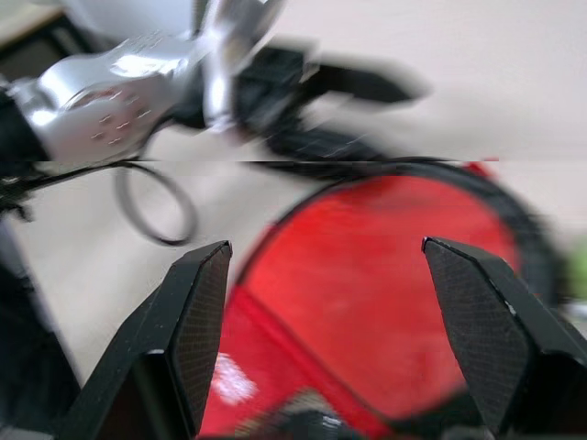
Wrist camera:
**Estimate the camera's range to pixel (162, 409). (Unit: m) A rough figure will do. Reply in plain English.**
The distance between the lens and pixel (162, 409) is 0.06 m.

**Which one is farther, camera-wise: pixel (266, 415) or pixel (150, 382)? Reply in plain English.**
Given pixel (266, 415) and pixel (150, 382), the farther one from the lens is pixel (266, 415).

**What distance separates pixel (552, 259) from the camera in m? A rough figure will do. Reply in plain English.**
Relative to the camera, pixel (552, 259) sits at a depth of 0.19 m.

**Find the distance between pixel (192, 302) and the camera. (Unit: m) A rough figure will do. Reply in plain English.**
From the viewpoint of this photo, pixel (192, 302) is 0.07 m away.

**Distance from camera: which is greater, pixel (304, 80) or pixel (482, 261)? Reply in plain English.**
Checking pixel (304, 80) against pixel (482, 261), the farther from the camera turns out to be pixel (304, 80).

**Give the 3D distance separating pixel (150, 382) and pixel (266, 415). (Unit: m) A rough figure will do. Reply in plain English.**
The vector from pixel (150, 382) to pixel (266, 415) has a length of 0.16 m.

